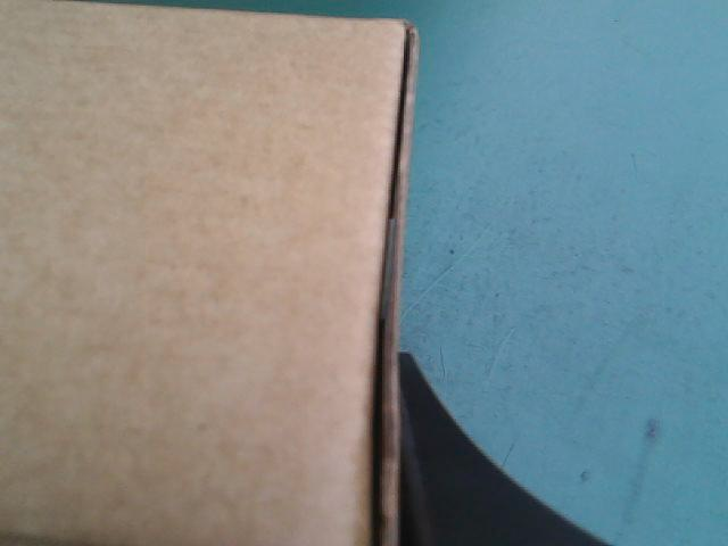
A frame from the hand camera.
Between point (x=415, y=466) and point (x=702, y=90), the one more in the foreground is point (x=415, y=466).
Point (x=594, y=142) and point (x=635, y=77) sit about 2.2 inches from each other.
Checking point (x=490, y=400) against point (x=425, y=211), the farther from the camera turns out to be point (x=425, y=211).
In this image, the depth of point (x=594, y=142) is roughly 12.3 inches.
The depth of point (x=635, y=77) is 13.1 inches.
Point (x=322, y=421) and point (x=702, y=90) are 13.3 inches apart.
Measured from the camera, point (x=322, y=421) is 3.4 inches away.
